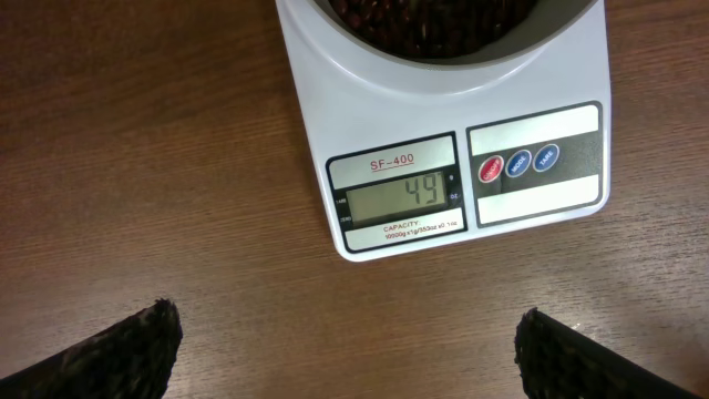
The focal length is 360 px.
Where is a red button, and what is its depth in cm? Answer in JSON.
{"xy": [493, 165], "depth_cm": 18.8}
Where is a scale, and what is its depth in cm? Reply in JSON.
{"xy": [459, 142], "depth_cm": 18.5}
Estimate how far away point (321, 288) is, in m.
0.22
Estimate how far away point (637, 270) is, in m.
0.22
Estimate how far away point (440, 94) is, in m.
0.18
